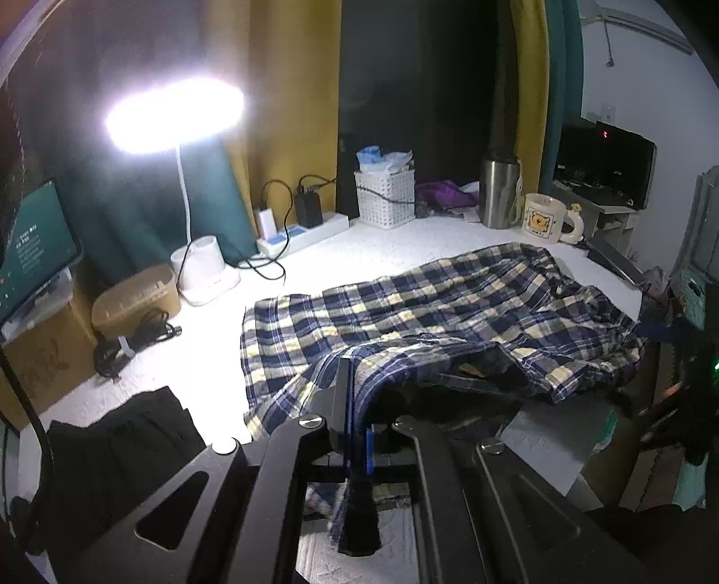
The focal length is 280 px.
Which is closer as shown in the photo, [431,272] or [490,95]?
[431,272]

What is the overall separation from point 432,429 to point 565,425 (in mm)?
238

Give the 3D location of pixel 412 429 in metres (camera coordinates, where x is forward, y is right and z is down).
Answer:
(0.076, 0.017, 0.040)

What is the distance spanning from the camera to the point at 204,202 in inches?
14.66

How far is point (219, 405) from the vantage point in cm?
24.5

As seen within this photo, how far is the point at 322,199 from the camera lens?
21.96 inches

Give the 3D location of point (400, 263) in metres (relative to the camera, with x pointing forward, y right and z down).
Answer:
(0.449, 0.071, -0.055)

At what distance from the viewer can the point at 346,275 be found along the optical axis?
1.411ft

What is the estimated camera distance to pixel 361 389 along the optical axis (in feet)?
0.33

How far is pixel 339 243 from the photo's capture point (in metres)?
0.52

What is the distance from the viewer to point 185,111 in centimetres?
21.2

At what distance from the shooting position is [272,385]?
254 mm

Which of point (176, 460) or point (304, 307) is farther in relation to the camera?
point (304, 307)

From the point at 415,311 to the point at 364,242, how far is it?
0.23 metres

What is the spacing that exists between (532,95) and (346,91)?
22.77 inches

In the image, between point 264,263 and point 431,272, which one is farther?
point 264,263

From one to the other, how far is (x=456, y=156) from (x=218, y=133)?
66.9cm

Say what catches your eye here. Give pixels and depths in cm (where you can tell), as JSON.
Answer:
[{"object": "plaid navy-and-yellow pants", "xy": [449, 310], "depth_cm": 33.0}, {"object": "white table", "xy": [381, 243], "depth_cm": 50.8}, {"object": "black garment", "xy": [122, 440]}]
